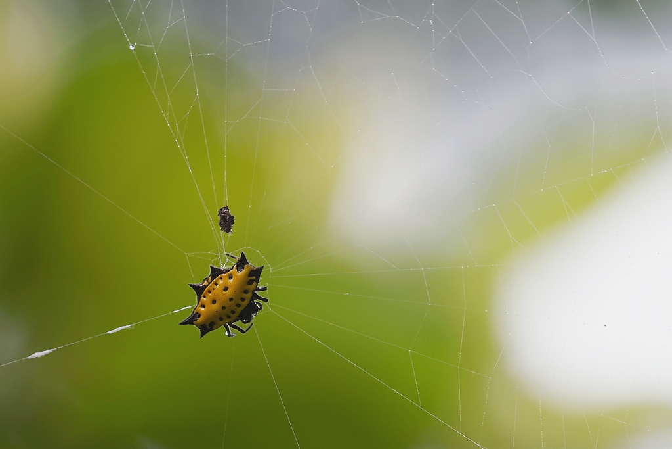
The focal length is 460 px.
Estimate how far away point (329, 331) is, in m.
0.075
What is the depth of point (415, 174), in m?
0.068
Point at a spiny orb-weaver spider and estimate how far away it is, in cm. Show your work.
Position in the image: (227, 298)
Edges: (197, 327), (261, 265)
Span in pixels = √((261 - 197)² + (327 - 265)²) = 89 px
True span ≈ 1.1 cm
Distance from the camera = focal length × true span / span in pixels = 460 × 1.1 / 89 = 5.7 cm
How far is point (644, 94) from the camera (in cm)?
5.7
